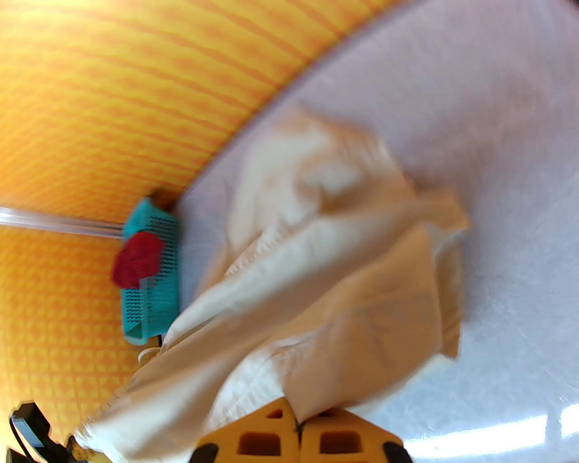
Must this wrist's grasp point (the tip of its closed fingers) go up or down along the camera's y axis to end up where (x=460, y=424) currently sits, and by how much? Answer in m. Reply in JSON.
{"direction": "down", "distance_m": 0.119}

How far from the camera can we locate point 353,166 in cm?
33.3

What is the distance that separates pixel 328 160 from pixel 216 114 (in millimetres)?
293

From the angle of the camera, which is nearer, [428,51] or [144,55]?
[428,51]

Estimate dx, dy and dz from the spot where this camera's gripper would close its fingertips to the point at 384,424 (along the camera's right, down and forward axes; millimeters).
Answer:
(98, 141, 179)

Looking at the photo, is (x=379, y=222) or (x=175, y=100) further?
(x=175, y=100)

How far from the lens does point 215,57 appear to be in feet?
1.303

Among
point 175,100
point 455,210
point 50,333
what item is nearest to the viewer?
point 455,210

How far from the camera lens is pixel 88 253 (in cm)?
75.0

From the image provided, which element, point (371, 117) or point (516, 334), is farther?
point (371, 117)

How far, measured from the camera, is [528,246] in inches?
7.78

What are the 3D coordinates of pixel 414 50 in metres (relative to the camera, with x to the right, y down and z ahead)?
(0.153, -0.241, 0.289)

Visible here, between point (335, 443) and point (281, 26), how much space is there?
1.581ft

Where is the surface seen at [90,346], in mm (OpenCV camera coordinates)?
(-560, 280, 670)

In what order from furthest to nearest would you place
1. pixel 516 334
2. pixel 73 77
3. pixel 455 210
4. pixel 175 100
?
pixel 175 100 → pixel 73 77 → pixel 455 210 → pixel 516 334

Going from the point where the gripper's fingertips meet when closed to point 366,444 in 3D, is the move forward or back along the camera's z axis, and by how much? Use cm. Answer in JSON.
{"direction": "back", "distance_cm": 3.0}

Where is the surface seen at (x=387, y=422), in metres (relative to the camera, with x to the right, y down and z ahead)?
(0.103, 0.186, 0.268)

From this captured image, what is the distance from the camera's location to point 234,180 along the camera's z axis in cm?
53.5

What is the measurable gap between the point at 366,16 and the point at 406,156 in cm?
26.1

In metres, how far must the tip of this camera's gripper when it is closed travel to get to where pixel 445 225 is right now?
0.214

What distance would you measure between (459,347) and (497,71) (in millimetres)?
282

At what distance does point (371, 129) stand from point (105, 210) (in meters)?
0.739

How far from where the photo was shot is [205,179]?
24.52 inches

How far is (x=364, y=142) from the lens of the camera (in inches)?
13.05

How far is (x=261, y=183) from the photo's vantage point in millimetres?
450

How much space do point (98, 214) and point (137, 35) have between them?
1.931 ft

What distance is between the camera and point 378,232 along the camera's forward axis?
0.266m
